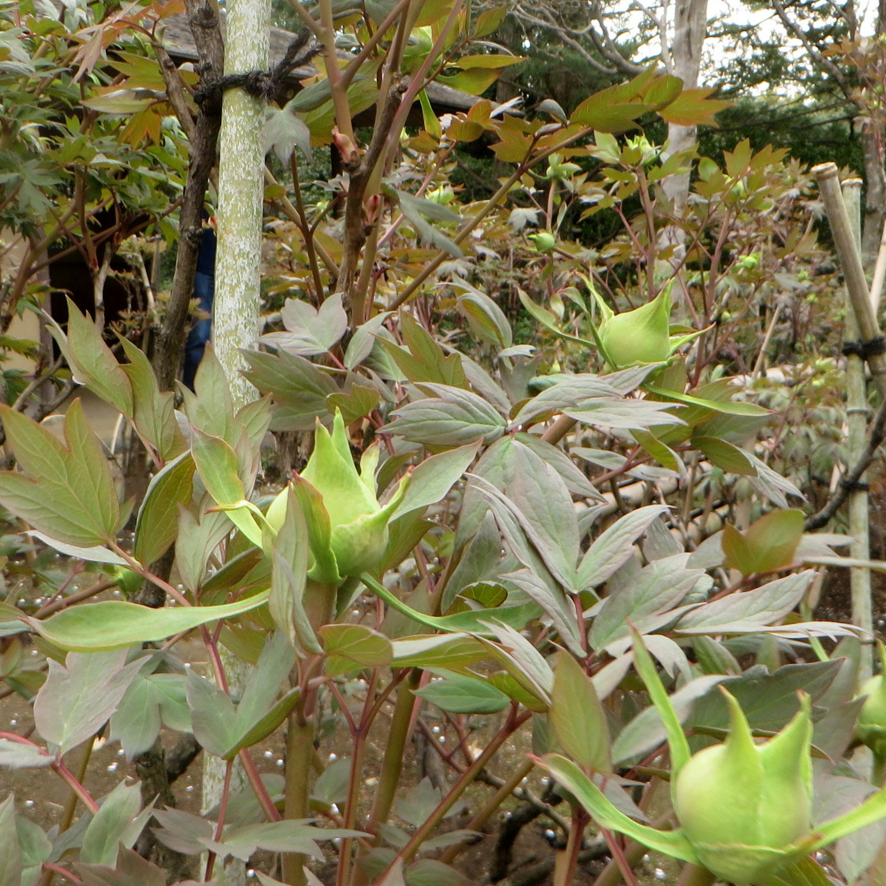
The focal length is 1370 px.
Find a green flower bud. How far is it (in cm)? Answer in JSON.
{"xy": [747, 799], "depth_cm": 41.7}
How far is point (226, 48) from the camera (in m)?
0.977
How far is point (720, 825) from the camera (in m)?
0.424
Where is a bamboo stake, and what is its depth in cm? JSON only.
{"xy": [244, 120], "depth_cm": 95.6}
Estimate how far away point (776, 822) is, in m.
0.415
